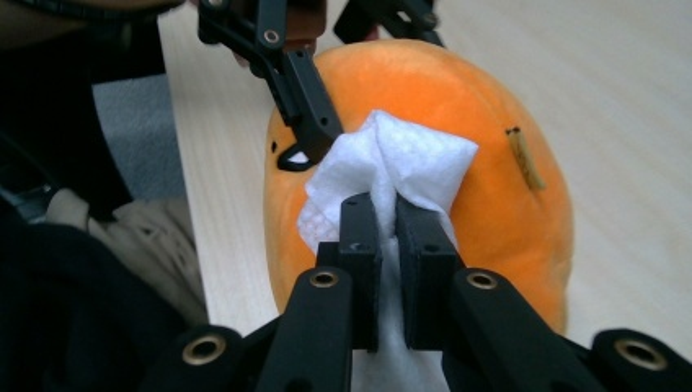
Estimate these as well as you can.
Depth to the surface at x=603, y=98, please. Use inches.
10.3 inches.
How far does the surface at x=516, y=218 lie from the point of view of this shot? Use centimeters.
11.7 centimeters.
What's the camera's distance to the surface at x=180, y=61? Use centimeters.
33.2 centimeters.
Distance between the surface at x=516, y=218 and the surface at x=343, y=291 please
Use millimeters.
78 millimeters.
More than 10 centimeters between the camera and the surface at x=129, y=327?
Yep.
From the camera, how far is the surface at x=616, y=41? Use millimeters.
301 millimeters.
